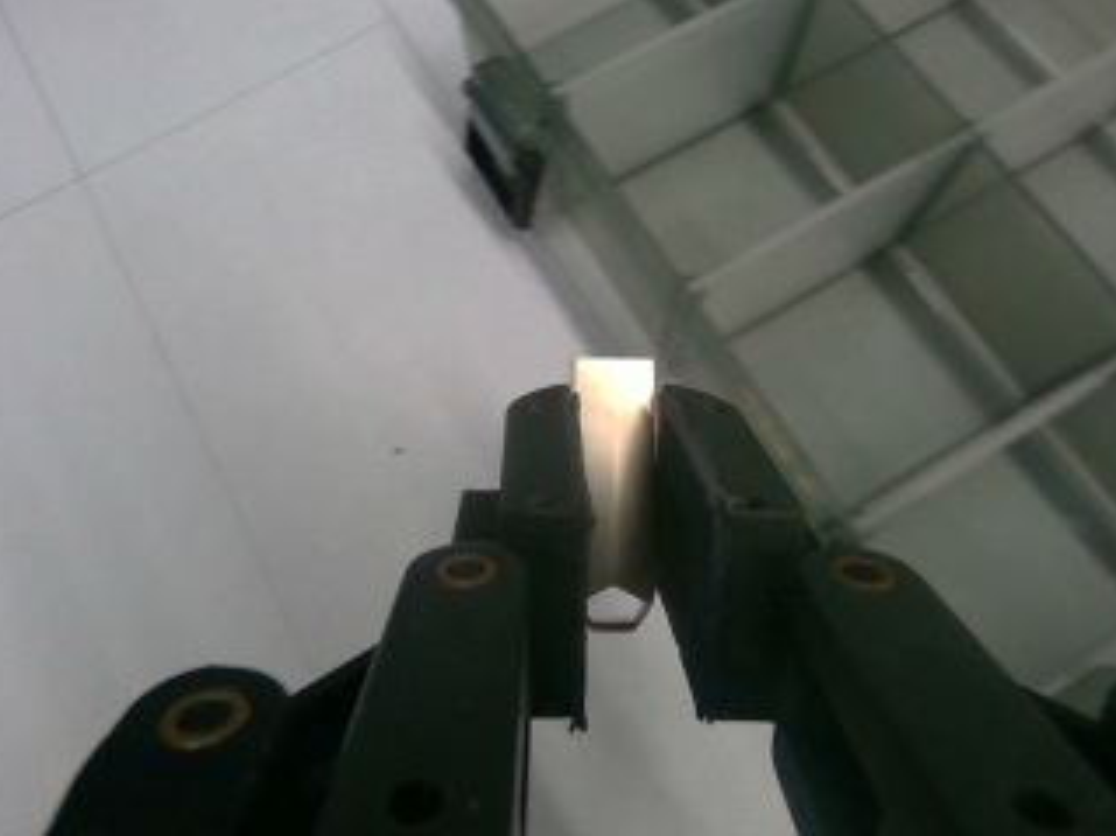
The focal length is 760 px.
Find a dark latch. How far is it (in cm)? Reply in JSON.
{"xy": [505, 113], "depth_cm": 15.6}
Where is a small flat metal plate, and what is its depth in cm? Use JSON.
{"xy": [613, 424], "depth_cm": 9.8}
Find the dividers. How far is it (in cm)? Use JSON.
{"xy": [928, 169], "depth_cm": 14.3}
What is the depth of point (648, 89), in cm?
16.1
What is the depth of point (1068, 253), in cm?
13.3
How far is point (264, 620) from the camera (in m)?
0.162
